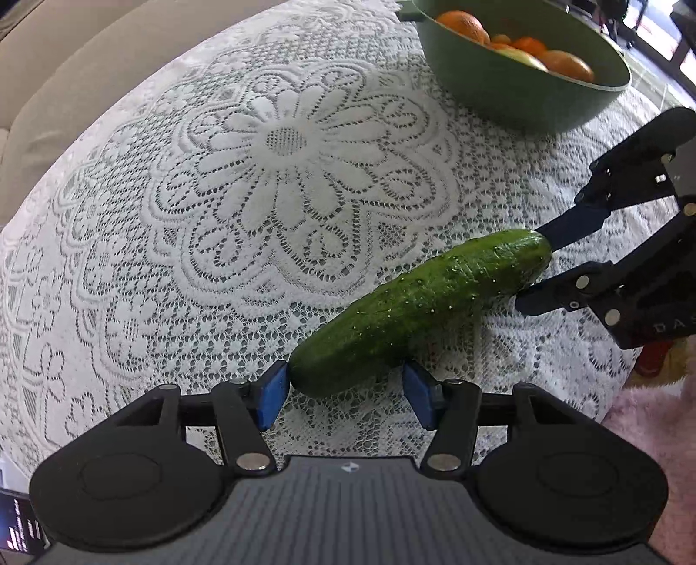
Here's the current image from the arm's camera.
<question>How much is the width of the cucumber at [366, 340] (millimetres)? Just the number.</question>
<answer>29</answer>
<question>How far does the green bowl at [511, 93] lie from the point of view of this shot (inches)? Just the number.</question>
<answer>6.6</answer>
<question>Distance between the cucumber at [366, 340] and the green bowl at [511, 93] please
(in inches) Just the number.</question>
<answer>7.3</answer>
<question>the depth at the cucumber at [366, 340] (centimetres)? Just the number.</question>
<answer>13.2</answer>
